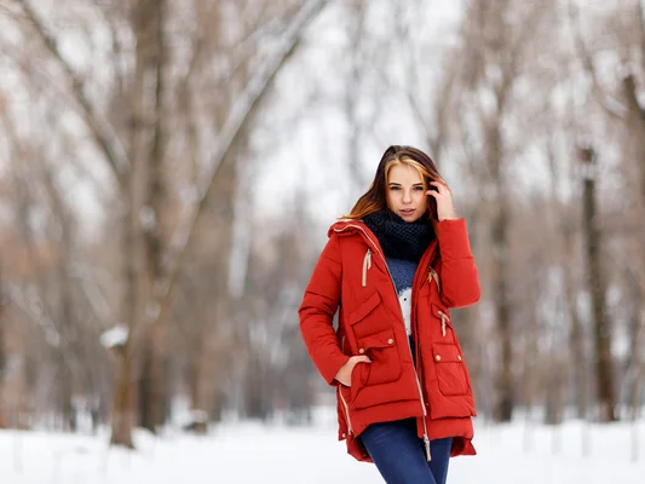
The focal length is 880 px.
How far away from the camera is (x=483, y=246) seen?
36157 millimetres

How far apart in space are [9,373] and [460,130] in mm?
17991

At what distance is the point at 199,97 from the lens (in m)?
21.1

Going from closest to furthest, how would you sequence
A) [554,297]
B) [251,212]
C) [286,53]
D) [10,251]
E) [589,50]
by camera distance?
[286,53] → [589,50] → [251,212] → [10,251] → [554,297]

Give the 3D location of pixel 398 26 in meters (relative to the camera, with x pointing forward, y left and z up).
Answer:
(19.91, -1.73, 4.91)

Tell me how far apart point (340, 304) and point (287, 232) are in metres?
40.8

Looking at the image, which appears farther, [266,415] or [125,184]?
[266,415]

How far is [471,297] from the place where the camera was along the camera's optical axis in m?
3.23

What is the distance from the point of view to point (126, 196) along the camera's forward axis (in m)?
11.7

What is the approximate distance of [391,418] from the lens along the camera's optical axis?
2985 mm

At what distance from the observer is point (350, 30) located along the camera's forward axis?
21.2 meters

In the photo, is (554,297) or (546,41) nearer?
(546,41)

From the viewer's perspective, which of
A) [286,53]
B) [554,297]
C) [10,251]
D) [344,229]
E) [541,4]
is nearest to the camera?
[344,229]

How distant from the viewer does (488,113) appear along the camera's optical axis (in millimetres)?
20586

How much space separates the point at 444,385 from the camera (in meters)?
3.06

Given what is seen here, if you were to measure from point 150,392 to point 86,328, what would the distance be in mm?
21763

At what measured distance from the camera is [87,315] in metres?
40.2

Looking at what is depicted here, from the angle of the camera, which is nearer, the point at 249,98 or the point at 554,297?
the point at 249,98

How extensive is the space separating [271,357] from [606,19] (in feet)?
104

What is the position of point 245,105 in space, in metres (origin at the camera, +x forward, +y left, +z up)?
(10.12, 0.89, 1.57)

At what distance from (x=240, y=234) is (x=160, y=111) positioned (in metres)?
10.4

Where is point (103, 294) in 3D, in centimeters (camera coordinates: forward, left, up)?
(3375, 839, -202)

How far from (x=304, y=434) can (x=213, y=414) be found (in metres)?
6.36
